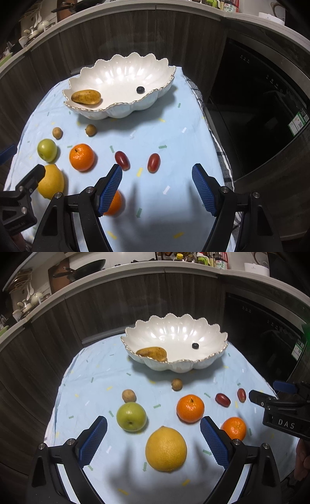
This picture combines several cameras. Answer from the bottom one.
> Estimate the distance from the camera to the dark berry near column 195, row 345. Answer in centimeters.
Roughly 31.4 centimetres.
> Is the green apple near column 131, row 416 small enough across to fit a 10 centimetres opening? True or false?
True.
